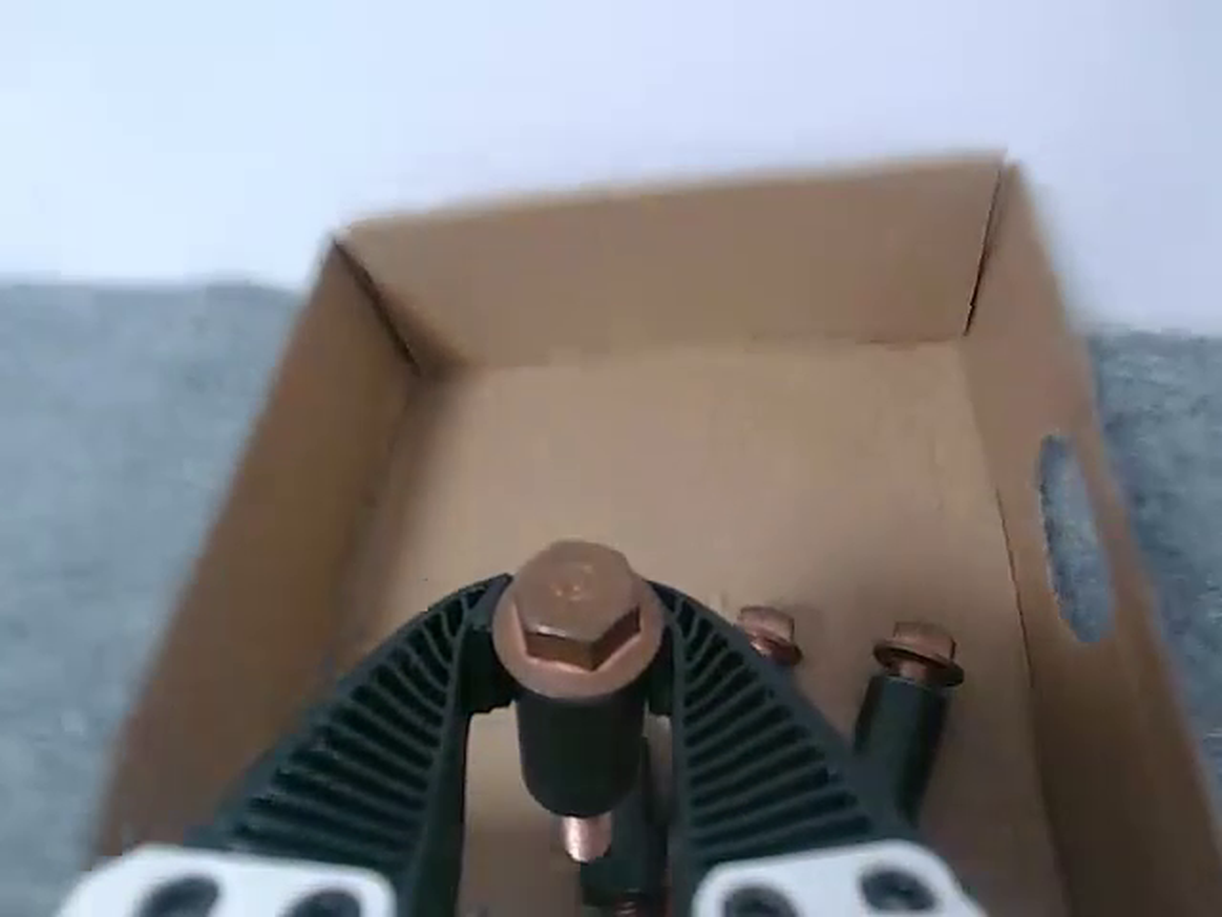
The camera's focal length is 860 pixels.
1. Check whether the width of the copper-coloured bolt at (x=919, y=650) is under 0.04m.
yes
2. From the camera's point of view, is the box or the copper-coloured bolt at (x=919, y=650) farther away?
the box
